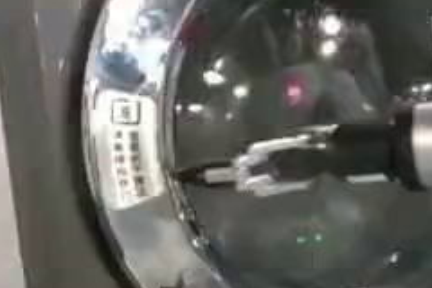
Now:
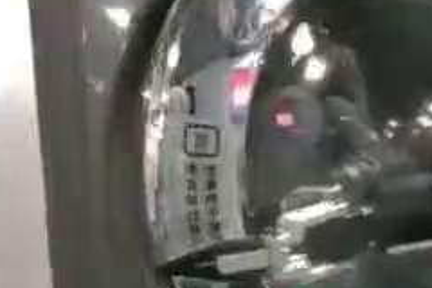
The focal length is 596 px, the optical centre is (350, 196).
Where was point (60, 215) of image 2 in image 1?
[22, 182]
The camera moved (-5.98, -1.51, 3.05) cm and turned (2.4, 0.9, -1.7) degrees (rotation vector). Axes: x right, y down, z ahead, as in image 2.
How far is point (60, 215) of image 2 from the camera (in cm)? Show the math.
Match in image 1: (22, 182)
Lens distortion: small
Corrected for the turn = (22, 182) rotated by (-2.4, -0.9, 1.7) degrees = (10, 197)
Parallax in x = 10 − 60 = -50 px
Pixels from centre = 10 − 350 = -340 px
Depth = (focal length × move right − pixels from centre × move ahead) / parallax = (596 × (-5.98) − (-340) × 3.05) / (-50) = (-3564.08 − (-1037)) / (-50) = -2527.08 / (-50) = 50.5 cm
